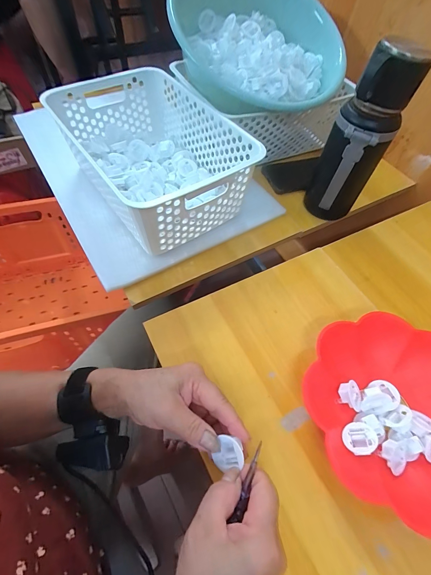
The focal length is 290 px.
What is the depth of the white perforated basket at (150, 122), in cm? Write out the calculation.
Edges: (108, 75), (220, 226)
Physical size ≈ 30.1 cm
Size in the image = √((220 - 108)² + (226 - 75)²) = 188 px
Depth = focal length · physical size / size in the image = 290 · 30.1 / 188 = 46.4 cm
